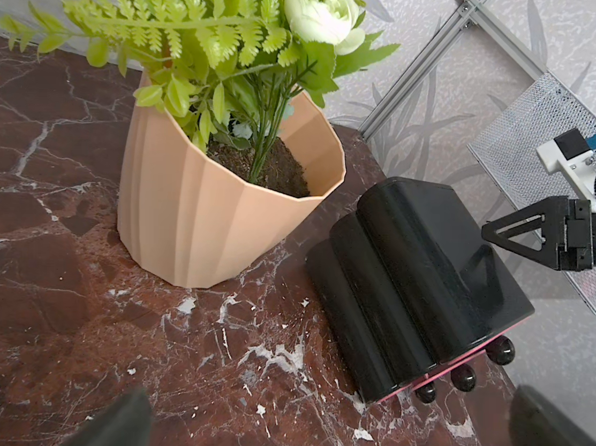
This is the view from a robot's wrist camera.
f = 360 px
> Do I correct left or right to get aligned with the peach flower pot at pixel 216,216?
left
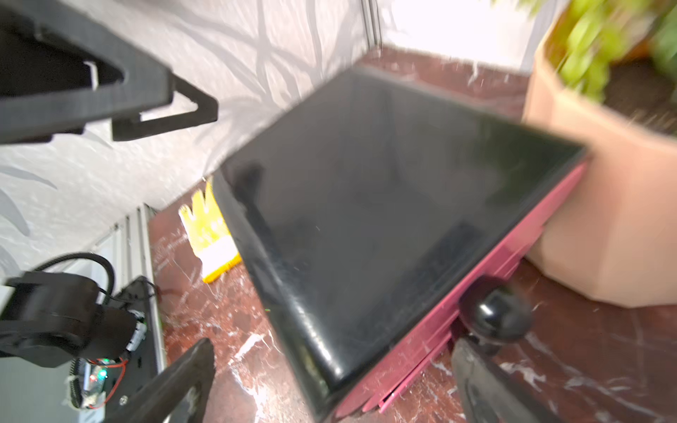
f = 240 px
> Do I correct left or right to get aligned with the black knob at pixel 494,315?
right
